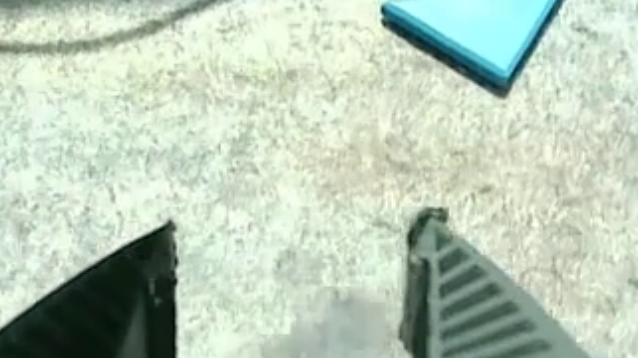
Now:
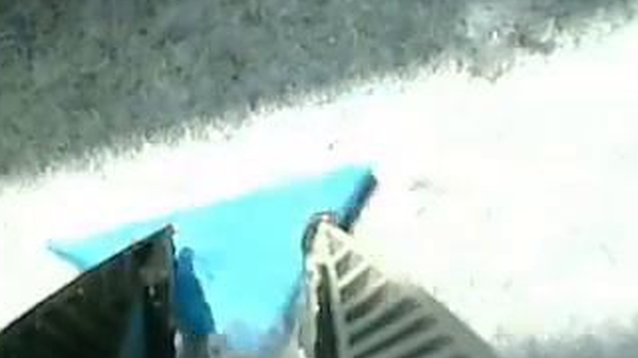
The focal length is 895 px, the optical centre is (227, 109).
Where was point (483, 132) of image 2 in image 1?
[629, 0]
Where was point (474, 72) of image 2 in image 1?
out of view
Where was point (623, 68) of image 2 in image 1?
out of view
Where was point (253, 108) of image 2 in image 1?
out of view
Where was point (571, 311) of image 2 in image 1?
out of view
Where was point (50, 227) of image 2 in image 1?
[345, 15]
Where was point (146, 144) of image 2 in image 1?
out of view
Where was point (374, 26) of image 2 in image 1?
out of view
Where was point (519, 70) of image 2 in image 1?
out of view
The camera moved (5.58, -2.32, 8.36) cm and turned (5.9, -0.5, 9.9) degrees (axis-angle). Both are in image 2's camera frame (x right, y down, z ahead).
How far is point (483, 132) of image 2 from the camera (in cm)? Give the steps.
In image 1: (629, 0)
Lens distortion: small
With the camera's turn undone = (629, 0) rotated by (-5.9, 0.5, -9.9) degrees = (617, 25)
Disparity in x = 617 - 483 = 134 px
Pixels from centre = 617 - 227 = 390 px
Depth = (focal length × move right - pixels from centre × move ahead) / disparity = (895 × 5.58 - 390 × 8.36) / 134 = (4994.1 - 3260.4) / 134 = 1733.7 / 134 = 12.9 cm
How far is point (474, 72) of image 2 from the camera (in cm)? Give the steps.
In image 1: out of view, so can't triangulate
Depth ≈ 13.5 cm
